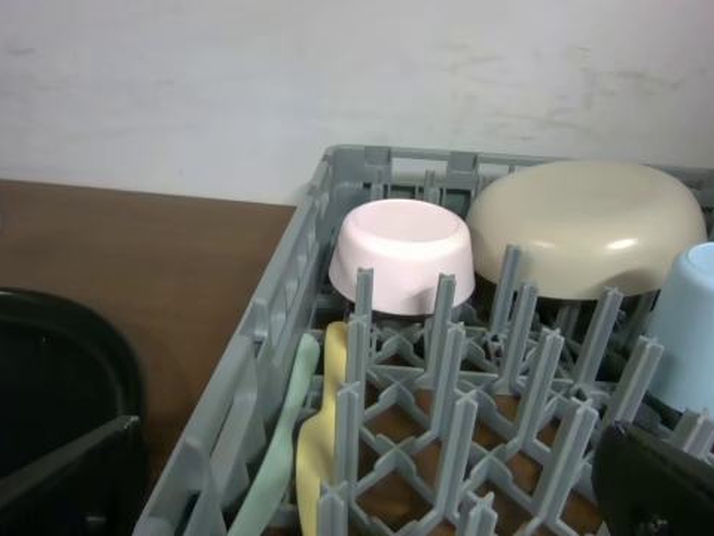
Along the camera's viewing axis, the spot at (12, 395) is 33.3 cm out.
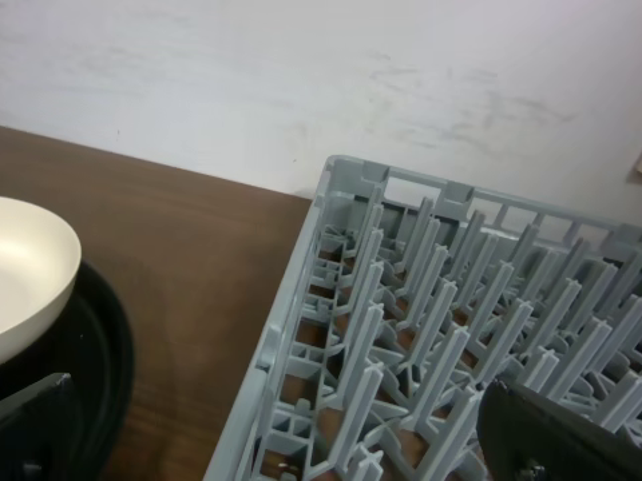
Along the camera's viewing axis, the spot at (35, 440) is 7.4 cm out.
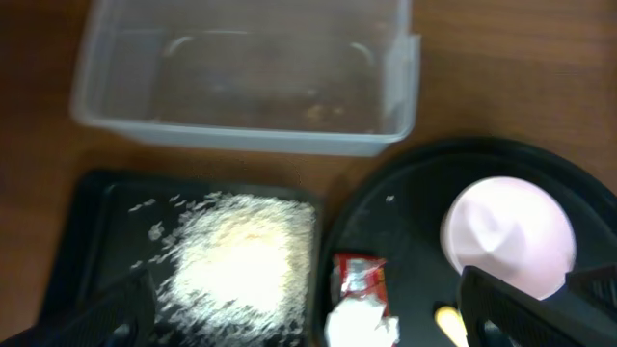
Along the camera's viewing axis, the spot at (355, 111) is 38.9 cm out.
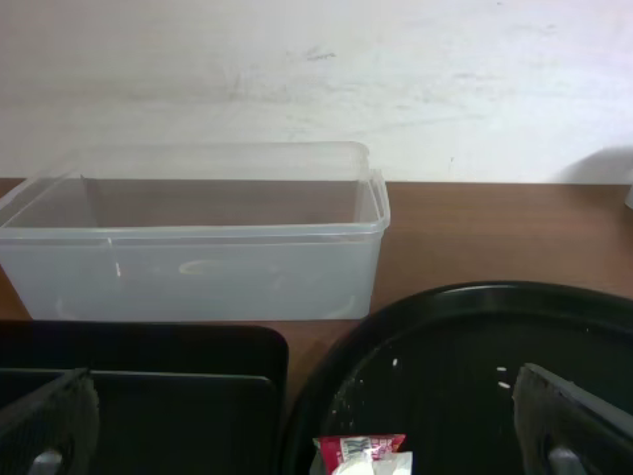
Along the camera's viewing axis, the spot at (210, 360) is 30.2 cm out.
